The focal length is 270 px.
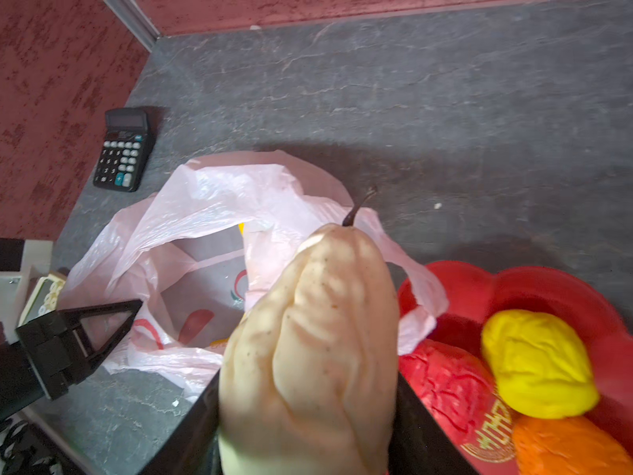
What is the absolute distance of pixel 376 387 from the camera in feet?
0.24

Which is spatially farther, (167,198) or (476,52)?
(476,52)

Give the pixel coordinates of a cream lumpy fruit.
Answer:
(313, 329)

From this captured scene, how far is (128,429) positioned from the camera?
34.8 centimetres

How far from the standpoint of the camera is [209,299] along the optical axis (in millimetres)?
366

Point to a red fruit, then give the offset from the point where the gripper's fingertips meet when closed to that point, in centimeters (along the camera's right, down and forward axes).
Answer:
(449, 391), offset (10.7, 6.1, 11.7)

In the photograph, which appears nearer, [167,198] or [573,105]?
[167,198]

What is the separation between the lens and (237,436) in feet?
0.23

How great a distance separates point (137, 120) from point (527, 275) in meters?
0.61

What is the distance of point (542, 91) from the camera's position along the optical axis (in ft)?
1.04

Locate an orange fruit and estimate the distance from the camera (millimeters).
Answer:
(568,448), 194 millimeters

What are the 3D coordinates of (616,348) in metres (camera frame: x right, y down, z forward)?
(0.221, 0.077, 0.213)

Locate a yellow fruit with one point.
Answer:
[535, 361]

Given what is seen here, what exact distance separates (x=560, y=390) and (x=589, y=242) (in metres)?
0.15

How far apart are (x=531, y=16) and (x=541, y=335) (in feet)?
1.22

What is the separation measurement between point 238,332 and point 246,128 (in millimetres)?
417

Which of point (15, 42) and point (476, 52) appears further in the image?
point (15, 42)

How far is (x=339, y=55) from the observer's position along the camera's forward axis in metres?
0.42

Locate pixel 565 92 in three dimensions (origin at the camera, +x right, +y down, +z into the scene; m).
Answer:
(0.276, -0.151, 0.309)

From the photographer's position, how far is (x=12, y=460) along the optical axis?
365 millimetres

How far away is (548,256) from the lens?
274 mm
